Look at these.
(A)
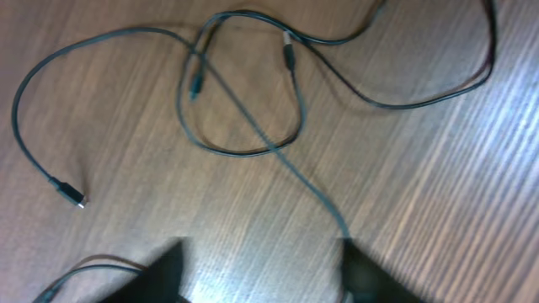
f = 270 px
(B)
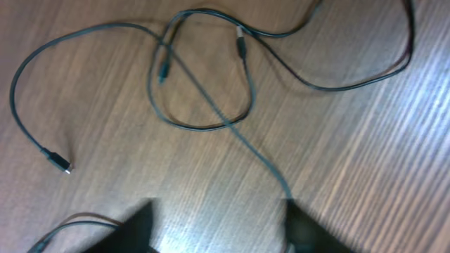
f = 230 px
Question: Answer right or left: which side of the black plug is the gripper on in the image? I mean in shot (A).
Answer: Right.

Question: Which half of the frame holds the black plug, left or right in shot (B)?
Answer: Left.

